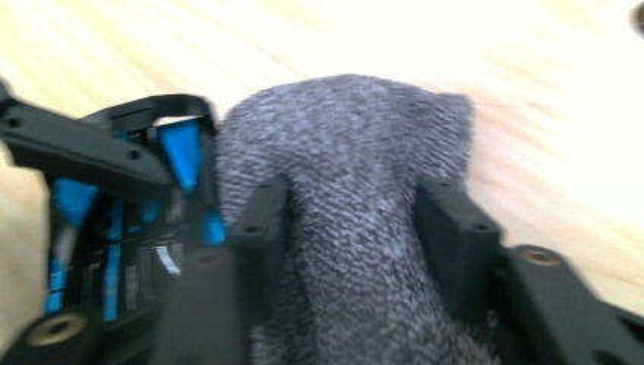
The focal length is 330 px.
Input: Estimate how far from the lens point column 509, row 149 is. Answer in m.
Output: About 0.142 meters.
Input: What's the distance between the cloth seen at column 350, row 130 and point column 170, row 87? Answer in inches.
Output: Around 4.8 inches, point to point.
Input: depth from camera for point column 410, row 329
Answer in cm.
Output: It's 7.9 centimeters away.
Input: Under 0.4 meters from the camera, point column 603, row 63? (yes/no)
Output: Yes
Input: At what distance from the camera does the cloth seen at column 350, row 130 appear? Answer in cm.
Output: Around 10.5 centimeters.
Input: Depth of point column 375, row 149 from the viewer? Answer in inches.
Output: Depth: 4.0 inches.
